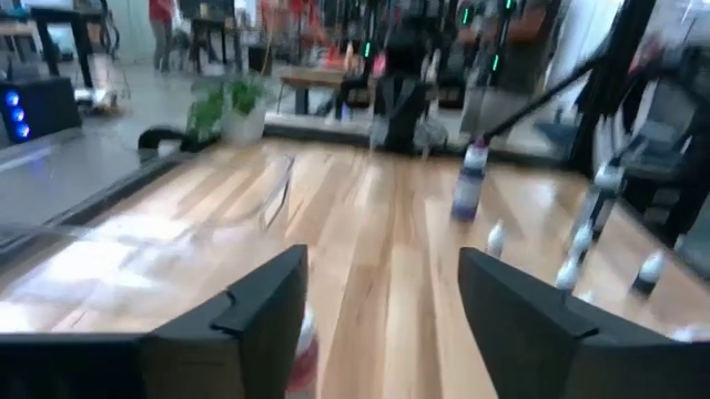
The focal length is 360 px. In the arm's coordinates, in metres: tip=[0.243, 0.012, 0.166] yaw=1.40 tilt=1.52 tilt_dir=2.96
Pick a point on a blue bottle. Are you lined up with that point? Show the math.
Blue bottle: pixel (467, 193)
Where the gripper would land if it went straight down: below the image
Error right in the image ≈ 0.144 m
Error up in the image ≈ 0.354 m
Image right, in the arm's axes = (cos(yaw), sin(yaw)) = (cos(1.40), sin(1.40)) = (0.170, 0.985)
Image up, in the arm's axes = (-sin(yaw), cos(yaw)) = (-0.985, 0.170)
Move = error right * image right + error up * image up = 0.144 * (0.170, 0.985) + 0.354 * (-0.985, 0.170) = (-0.324, 0.202) m
Goal = tip + move = (0.243, 0.012) + (-0.324, 0.202) = (-0.081, 0.214) m
Distance to move = sqrt((-0.324)^2 + 0.202^2) = 0.382 m
Lined up (within 0.02 m)? 0.382 >= 0.02, so no
